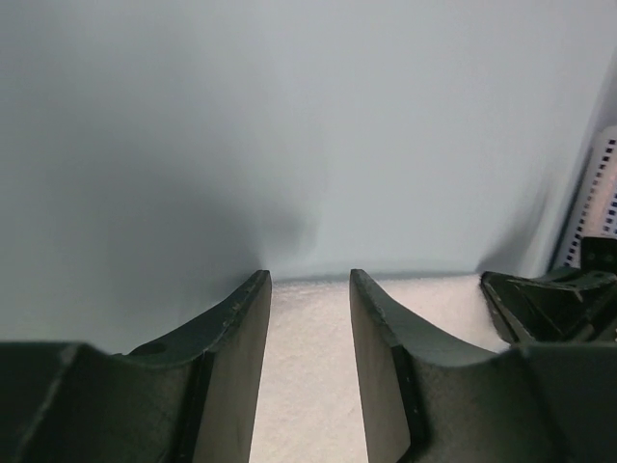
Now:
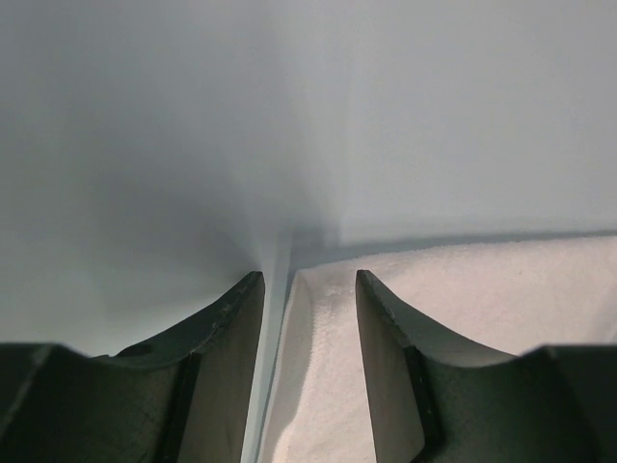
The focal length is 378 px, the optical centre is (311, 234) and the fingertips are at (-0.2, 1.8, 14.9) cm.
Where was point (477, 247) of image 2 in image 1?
[387, 283]
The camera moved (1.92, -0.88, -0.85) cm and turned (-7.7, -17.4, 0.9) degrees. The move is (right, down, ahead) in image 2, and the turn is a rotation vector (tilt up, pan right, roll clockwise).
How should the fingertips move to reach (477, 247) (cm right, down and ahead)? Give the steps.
Match in image 1: (387, 283)
Lens distortion: small
Without the rotation = (387, 283) rotated by (7.7, 17.4, -0.9) degrees = (518, 232)
Disparity in x = 518 - 477 = 41 px
Pixels from centre = 518 - 311 = 207 px
Depth = (focal length * move right - pixels from centre * move ahead) / disparity = (378 * 1.92 - 207 * (-0.85)) / 41 = (725.76 - (-175.95)) / 41 = 901.71 / 41 = 22.0 cm
Right of the camera = (x - centre x) * depth / focal length = (477 - 311) * 22.0 / 378 = 9.7 cm
Down from the camera = (y - centre y) * depth / focal length = (247 - 234) * 22.0 / 378 = 0.8 cm
From the fingertips = (right, down, depth) - fingertips = (9.7, 0.8, 22.0) - (-0.2, 1.8, 14.9) = (9.9, -1.0, 7.1) cm
Would closing now pinch that exact spot? no
